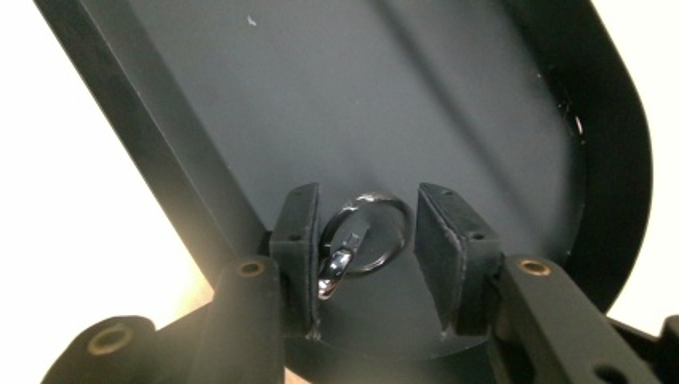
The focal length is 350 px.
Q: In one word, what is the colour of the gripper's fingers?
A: Black
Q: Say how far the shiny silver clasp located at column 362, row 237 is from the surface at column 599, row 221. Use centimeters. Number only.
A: 9.1
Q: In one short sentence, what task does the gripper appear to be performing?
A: The gripper appears to be picking up or putting down a shiny, ring-shaped metal object.
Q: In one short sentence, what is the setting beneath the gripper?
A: A dark, shallow container with raised sides and a rounded end rests on a pale surface.
